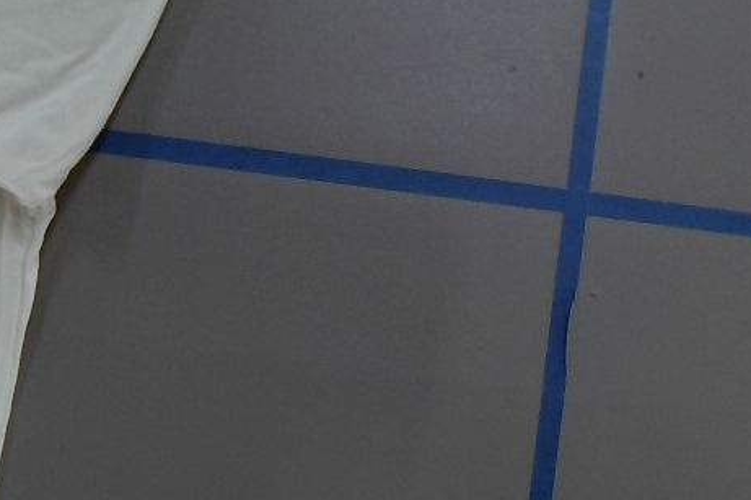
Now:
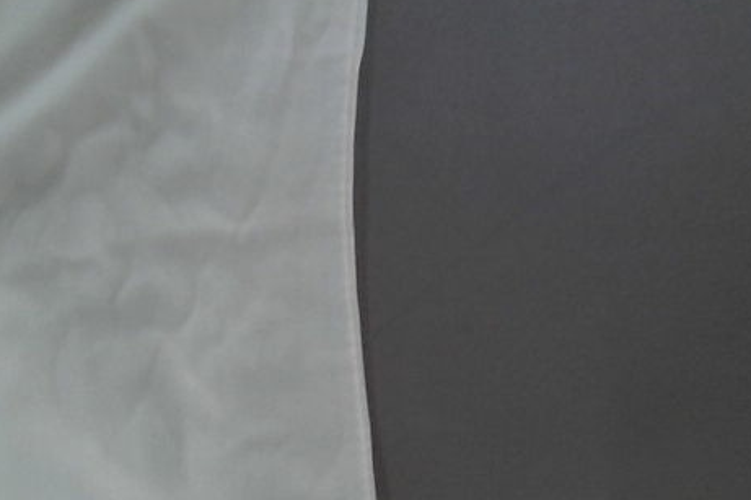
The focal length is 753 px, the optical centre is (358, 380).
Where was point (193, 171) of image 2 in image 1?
out of view
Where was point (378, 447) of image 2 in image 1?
out of view
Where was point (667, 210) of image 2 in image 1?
out of view
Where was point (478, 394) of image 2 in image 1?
out of view
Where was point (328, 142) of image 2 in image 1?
out of view
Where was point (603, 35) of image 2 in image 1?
[158, 487]
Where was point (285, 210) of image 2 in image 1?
out of view
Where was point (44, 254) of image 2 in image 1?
out of view
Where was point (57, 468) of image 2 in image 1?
out of view
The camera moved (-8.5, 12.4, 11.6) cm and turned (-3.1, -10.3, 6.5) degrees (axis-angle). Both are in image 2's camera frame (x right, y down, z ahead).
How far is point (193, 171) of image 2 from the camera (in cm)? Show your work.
Same point in image 1: out of view, so can't triangulate
Depth by eye ≈ 21.0 cm
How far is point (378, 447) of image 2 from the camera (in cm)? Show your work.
Same point in image 1: out of view, so can't triangulate
Depth by eye ≈ 21.1 cm
